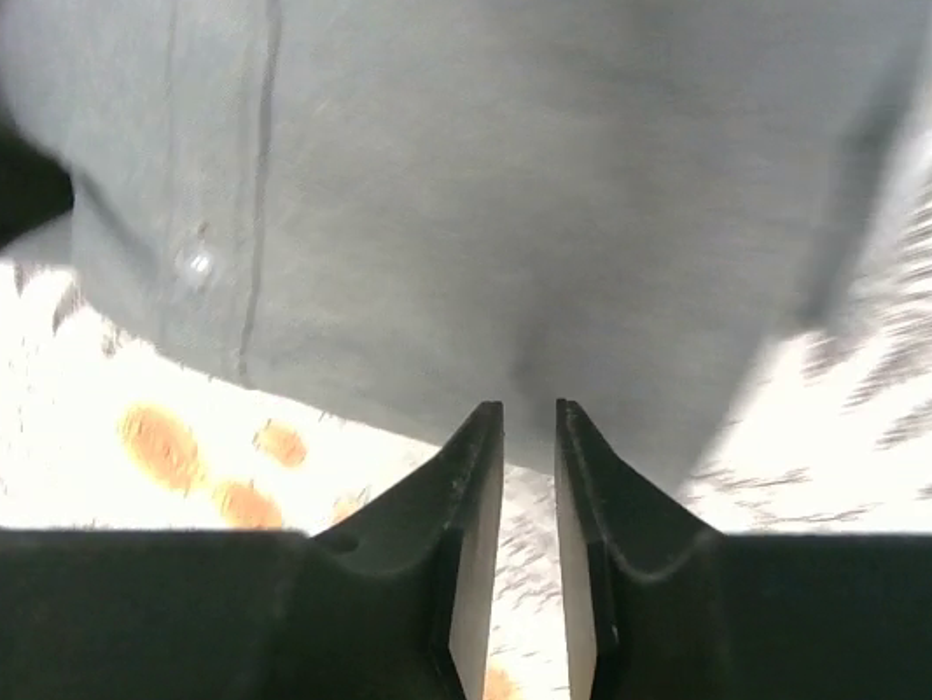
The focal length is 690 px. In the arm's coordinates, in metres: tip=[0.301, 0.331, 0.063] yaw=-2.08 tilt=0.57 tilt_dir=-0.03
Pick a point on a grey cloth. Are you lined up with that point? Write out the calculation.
Grey cloth: pixel (411, 161)
Where the gripper would land: (576, 339)
Gap right in the image ~ -0.046 m
Gap up in the image ~ 0.047 m
Image right, in the arm's axes = (cos(yaw), sin(yaw)) = (cos(-2.08), sin(-2.08)) = (-0.487, -0.873)
Image up, in the arm's axes = (-sin(yaw), cos(yaw)) = (0.873, -0.487)
Move = gap right * image right + gap up * image up = -0.046 * (-0.487, -0.873) + 0.047 * (0.873, -0.487) = (0.063, 0.017) m
Target = tip + move = (0.301, 0.331) + (0.063, 0.017) = (0.364, 0.348) m
Distance to move = sqrt(0.063**2 + 0.017**2) = 0.065 m
Lined up (within 0.02 m)? 0.065 >= 0.02, so no
